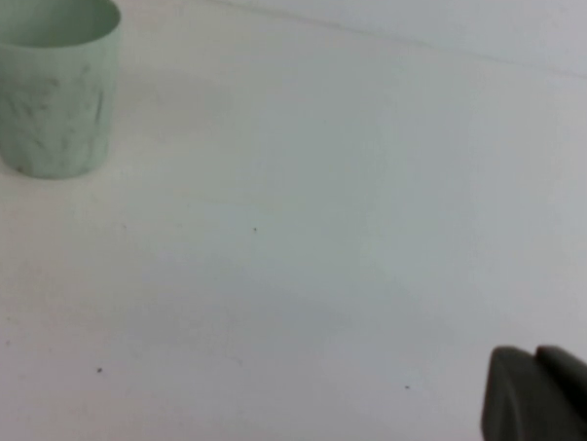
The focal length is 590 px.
### I need to know which of point (275, 128) and point (2, 249) is farther from the camera.
point (275, 128)

### For the log: distance between point (201, 179) and point (223, 261)?
~2.7 inches

### Taking point (201, 179) as the reference, how far behind it is point (192, 0) in depth?
~7.0 inches

### How far into the scene is point (528, 312), counting from the camera?
~13.6 inches

### Find the distance between point (192, 0) and point (528, 312).
~15.7 inches

### Depth of point (550, 253) from the viewer?
~15.3 inches

### What depth would a depth sensor at the camera report for point (223, 261)?
~12.7 inches

